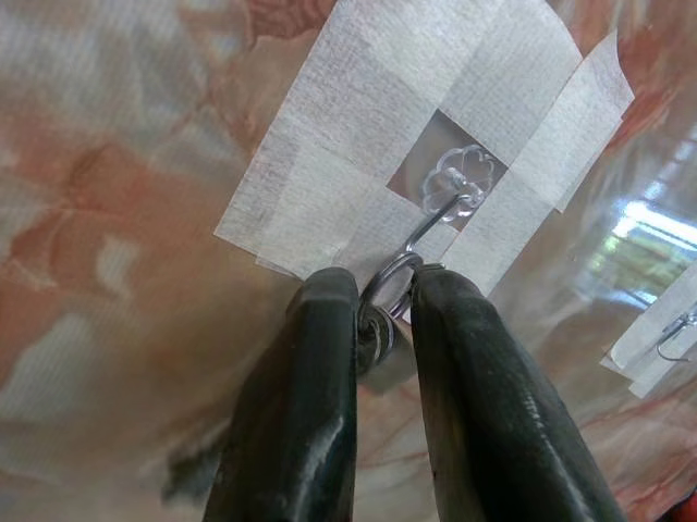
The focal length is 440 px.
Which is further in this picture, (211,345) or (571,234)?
(571,234)

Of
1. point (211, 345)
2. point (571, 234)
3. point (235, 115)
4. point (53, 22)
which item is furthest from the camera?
point (571, 234)

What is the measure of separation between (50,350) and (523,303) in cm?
15.7

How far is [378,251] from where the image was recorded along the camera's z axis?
0.420 ft

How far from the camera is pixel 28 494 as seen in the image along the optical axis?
0.397ft

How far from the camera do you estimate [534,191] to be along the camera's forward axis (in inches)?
5.66

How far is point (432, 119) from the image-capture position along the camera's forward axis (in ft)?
0.369

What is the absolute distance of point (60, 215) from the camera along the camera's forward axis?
8.8 centimetres

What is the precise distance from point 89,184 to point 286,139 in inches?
1.62

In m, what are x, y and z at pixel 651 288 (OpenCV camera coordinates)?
(0.152, 0.015, 0.219)

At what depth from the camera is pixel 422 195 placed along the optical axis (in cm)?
12.4

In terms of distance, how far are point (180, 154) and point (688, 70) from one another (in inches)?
6.39

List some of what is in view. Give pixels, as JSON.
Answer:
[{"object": "metal key ring", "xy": [392, 273]}, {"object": "clear hook", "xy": [457, 188]}]

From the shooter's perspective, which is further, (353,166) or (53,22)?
(353,166)

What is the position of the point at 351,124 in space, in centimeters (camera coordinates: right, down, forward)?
(0.1, -3.2, 10.4)

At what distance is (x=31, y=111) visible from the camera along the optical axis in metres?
0.077

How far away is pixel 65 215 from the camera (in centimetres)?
8.8
